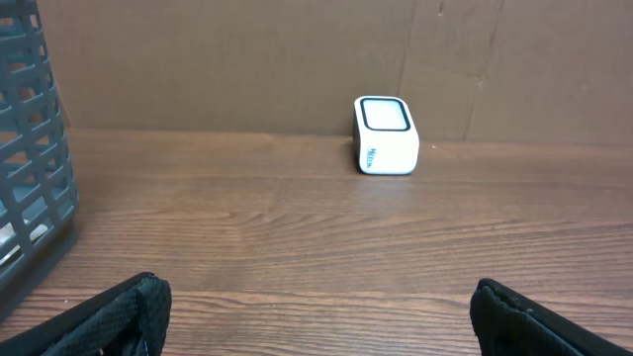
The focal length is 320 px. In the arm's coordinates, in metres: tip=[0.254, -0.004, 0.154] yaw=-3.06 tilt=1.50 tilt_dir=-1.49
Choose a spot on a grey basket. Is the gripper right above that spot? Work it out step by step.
Grey basket: at (38, 191)
Where the gripper would land: below the image
Offset right in the image ≈ -0.229 m
Offset up in the image ≈ 0.157 m
Image right, in the arm's axes = (cos(yaw), sin(yaw)) = (cos(-3.06), sin(-3.06)) = (-0.997, -0.082)
Image up, in the arm's axes = (-sin(yaw), cos(yaw)) = (0.082, -0.997)
Move = offset right × image right + offset up × image up = -0.229 × (-0.997, -0.082) + 0.157 × (0.082, -0.997) = (0.241, -0.138) m
Goal = tip + move = (0.254, -0.004) + (0.241, -0.138) = (0.495, -0.142) m
Distance to move = √(0.241² + (-0.138)²) = 0.278 m
Lined up (within 0.02 m)? 0.278 ≥ 0.02, so no
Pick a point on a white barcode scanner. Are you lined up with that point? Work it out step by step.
White barcode scanner: at (386, 133)
Where the gripper would land: below the image
Offset right in the image ≈ 0.105 m
Offset up in the image ≈ 0.377 m
Image right, in the arm's axes = (cos(yaw), sin(yaw)) = (cos(-3.06), sin(-3.06)) = (-0.997, -0.082)
Image up, in the arm's axes = (-sin(yaw), cos(yaw)) = (0.082, -0.997)
Move = offset right × image right + offset up × image up = 0.105 × (-0.997, -0.082) + 0.377 × (0.082, -0.997) = (-0.074, -0.384) m
Goal = tip + move = (0.254, -0.004) + (-0.074, -0.384) = (0.180, -0.388) m
Distance to move = √((-0.074)² + (-0.384)²) = 0.391 m
Lined up (within 0.02 m)? 0.391 ≥ 0.02, so no
